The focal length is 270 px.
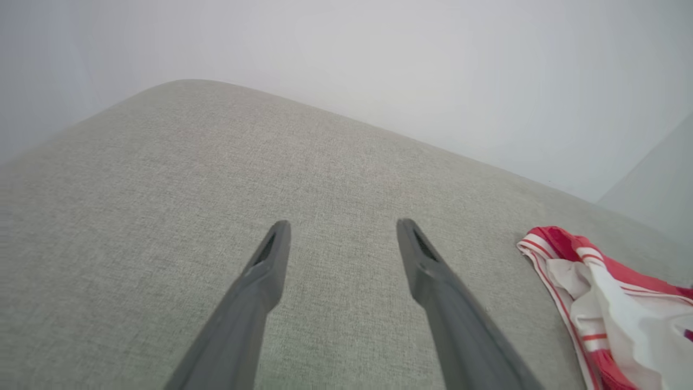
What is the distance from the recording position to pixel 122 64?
59.6 cm

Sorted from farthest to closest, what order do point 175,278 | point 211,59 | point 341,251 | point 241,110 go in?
point 211,59 → point 241,110 → point 341,251 → point 175,278

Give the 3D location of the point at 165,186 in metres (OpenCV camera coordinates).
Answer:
(-0.152, 0.001, 0.224)

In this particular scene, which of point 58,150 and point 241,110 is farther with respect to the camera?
point 241,110

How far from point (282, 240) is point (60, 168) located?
0.834ft

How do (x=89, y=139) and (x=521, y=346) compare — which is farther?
(x=89, y=139)

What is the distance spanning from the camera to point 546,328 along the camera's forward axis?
0.21 metres

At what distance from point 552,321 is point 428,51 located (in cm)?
50.0

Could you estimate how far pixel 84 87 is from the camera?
2.092 feet

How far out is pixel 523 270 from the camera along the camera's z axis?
25.3 cm

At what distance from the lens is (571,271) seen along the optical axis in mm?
233

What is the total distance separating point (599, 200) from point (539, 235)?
663mm

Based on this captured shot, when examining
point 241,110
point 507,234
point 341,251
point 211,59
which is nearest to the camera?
point 341,251

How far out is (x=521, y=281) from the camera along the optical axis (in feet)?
0.79

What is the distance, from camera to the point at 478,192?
13.70 inches

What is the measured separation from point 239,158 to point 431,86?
45.9 centimetres

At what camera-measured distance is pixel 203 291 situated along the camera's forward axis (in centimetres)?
16.7

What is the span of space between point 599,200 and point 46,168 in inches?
42.37

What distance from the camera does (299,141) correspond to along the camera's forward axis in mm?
329

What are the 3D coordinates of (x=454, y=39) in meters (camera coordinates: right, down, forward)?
(0.213, -0.285, 0.517)

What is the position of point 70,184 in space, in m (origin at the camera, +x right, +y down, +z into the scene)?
(-0.222, 0.000, 0.205)

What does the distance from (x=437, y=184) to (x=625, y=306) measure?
0.20 metres

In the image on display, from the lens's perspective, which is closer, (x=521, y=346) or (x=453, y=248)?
(x=521, y=346)
